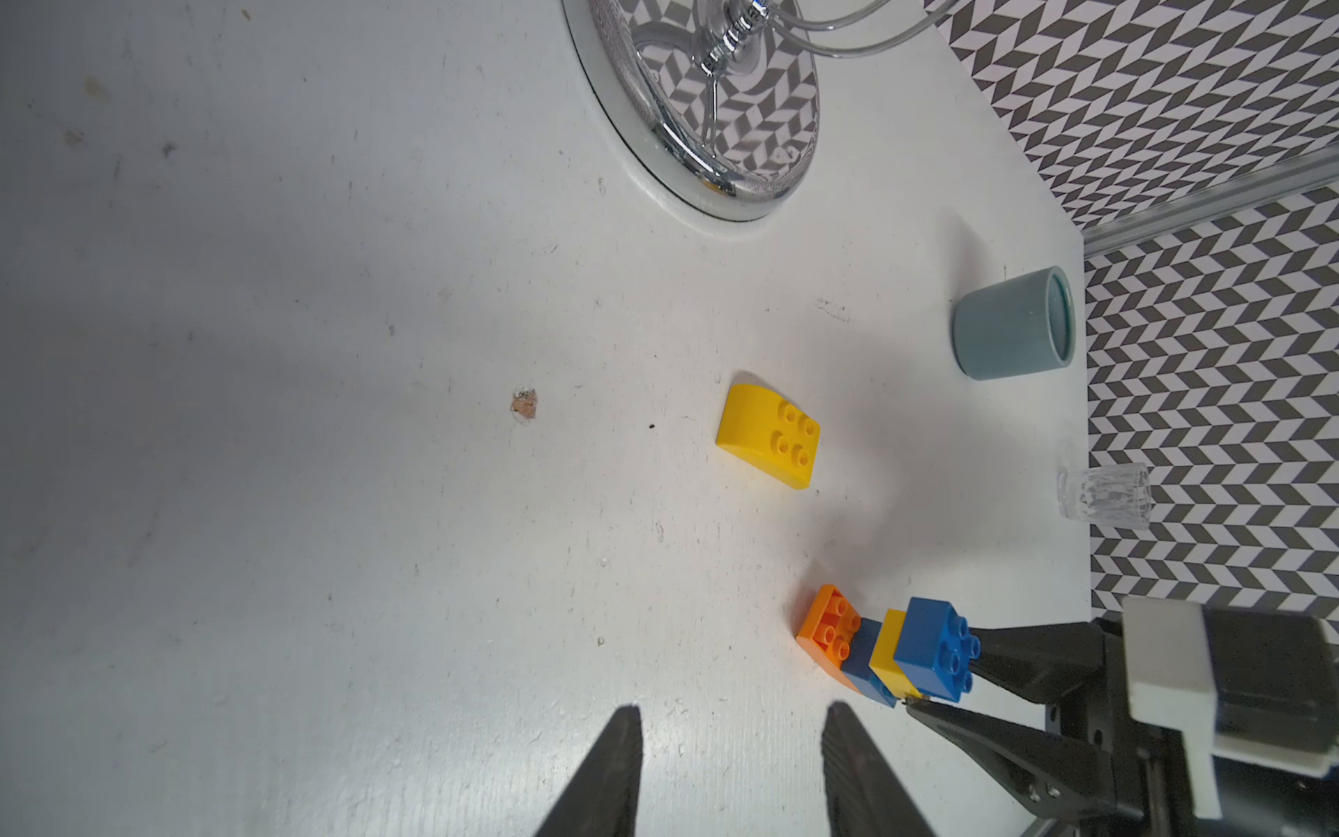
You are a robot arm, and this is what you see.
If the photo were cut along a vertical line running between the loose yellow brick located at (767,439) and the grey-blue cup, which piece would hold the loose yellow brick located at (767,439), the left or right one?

Left

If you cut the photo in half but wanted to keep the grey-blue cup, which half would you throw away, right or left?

Left

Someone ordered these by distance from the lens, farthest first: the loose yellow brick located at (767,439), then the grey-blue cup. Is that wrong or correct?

Wrong

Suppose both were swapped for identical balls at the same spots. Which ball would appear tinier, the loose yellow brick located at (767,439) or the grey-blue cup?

The grey-blue cup

